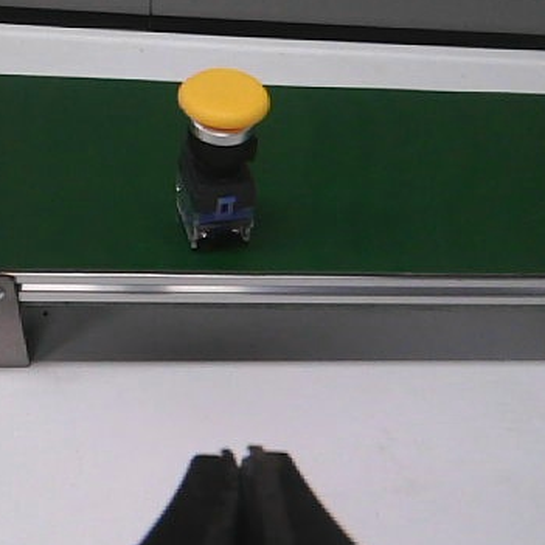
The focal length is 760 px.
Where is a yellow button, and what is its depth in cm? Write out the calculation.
Position in the image: (222, 98)
Opposite edges: (179, 99), (269, 99)
Size in the image = 269 - 179 = 90 px
Real size ≈ 3.8 cm
Depth = focal length * real size / size in the image = 760 * 3.8 / 90 = 32.1 cm
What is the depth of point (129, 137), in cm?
40.9
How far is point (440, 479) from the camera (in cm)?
37.6
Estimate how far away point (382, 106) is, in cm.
44.6
